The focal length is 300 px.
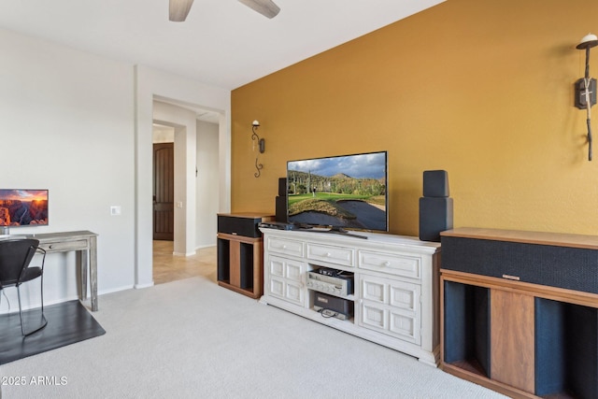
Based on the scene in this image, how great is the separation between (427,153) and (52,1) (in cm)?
346

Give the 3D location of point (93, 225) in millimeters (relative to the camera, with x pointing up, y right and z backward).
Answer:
(-313, -2454, -3619)

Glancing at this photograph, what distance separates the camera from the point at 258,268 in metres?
3.52

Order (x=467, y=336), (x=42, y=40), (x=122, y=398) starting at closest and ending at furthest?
(x=122, y=398), (x=467, y=336), (x=42, y=40)

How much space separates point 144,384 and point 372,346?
5.36ft

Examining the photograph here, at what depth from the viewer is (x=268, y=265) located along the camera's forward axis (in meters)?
3.34

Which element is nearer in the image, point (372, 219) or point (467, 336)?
point (467, 336)

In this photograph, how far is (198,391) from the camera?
184cm

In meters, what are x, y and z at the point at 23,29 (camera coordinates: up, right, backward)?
(1.70, -2.75, -3.03)

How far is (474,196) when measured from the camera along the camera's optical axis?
2.43m

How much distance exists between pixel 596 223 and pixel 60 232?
4.80 m

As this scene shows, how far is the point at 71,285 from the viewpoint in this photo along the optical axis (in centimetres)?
345

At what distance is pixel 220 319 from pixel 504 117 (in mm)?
2980

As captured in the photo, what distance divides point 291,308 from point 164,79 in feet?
11.1

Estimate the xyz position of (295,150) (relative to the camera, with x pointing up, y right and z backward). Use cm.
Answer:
(62, -4, -385)

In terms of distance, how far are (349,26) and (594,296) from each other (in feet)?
9.15

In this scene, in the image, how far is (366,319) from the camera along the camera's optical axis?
2.50 m

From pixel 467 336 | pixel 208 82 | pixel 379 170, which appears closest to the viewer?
pixel 467 336

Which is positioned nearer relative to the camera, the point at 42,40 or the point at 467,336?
the point at 467,336

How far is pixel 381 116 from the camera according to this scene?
2.99 meters

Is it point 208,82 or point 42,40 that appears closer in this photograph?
point 42,40

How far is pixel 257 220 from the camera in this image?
3549 mm

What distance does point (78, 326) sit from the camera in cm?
274
